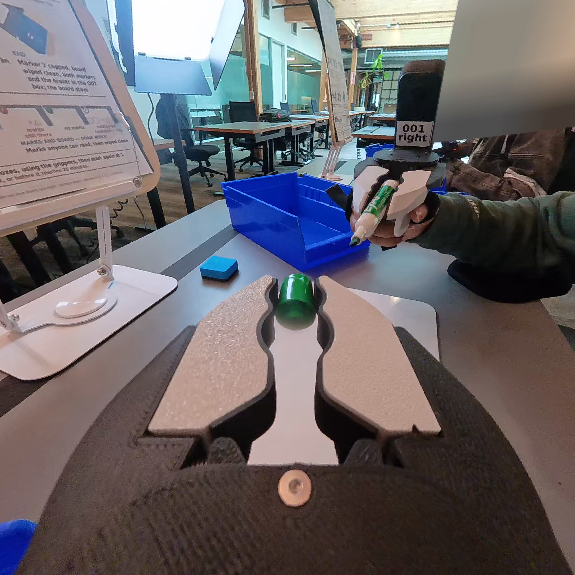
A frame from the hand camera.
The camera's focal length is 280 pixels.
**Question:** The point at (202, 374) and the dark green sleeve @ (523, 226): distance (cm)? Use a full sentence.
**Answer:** The point at (202, 374) and the dark green sleeve @ (523, 226) sit about 48.3 centimeters from each other.

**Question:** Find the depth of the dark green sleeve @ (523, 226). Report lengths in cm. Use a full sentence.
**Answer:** Measured from the camera, the dark green sleeve @ (523, 226) is 38.4 centimeters away.

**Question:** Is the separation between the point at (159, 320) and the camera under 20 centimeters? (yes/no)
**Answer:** No

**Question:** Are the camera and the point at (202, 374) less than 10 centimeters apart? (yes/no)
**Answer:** Yes

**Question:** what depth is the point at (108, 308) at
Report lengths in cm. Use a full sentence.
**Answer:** The camera is separated from the point at (108, 308) by 39.5 centimeters.

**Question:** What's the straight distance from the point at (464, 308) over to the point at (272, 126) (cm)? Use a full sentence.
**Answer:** The point at (464, 308) and the point at (272, 126) are 367.8 centimeters apart.

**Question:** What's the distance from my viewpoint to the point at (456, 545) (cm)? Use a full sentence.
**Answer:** As far as I can tell, the point at (456, 545) is 4.1 centimeters from the camera.

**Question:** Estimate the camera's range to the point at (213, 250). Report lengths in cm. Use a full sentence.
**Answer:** The camera sees the point at (213, 250) at a depth of 57.5 centimeters.

